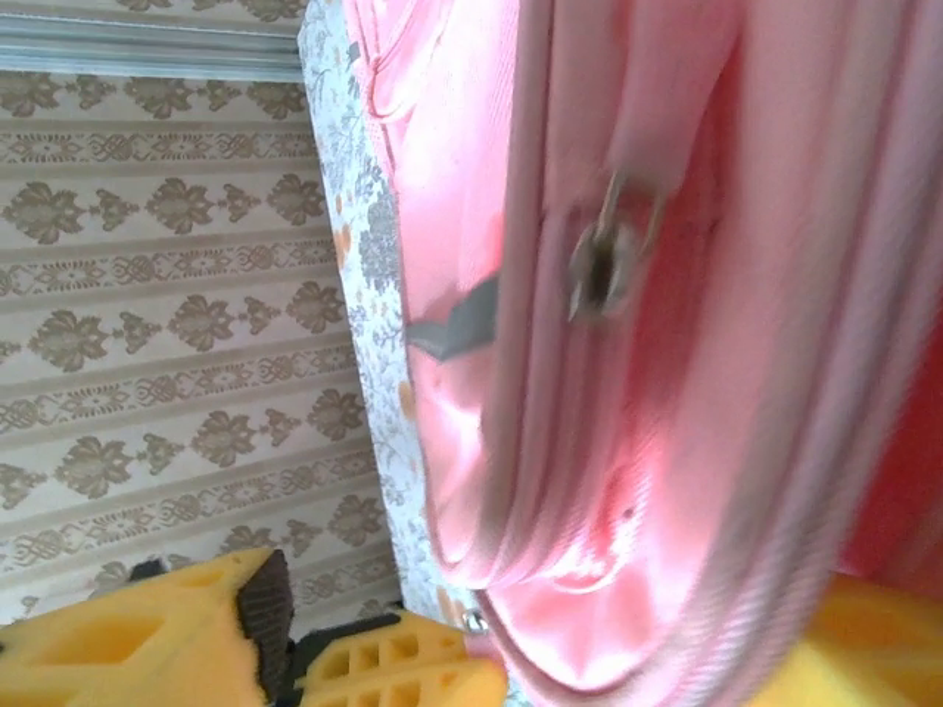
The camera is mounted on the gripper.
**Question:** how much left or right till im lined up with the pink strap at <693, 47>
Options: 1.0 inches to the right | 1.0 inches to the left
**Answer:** 1.0 inches to the right

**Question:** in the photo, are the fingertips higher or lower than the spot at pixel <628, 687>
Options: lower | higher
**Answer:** higher

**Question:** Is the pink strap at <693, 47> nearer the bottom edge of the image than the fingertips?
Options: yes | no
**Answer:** no

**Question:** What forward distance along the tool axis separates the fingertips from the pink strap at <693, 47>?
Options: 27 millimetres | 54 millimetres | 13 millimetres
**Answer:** 13 millimetres

